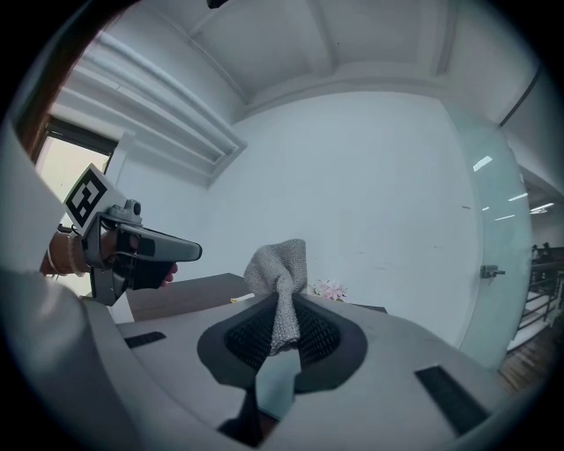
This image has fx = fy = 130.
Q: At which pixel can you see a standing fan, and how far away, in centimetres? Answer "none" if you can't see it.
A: none
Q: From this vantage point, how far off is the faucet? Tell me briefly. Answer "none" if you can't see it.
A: none
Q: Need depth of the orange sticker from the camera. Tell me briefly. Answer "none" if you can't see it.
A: none
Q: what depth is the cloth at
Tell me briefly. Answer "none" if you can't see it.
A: It's about 12.8cm away.
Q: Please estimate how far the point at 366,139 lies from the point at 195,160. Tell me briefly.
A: The distance is about 177.7cm.
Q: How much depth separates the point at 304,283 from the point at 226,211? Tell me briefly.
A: by 117.4cm
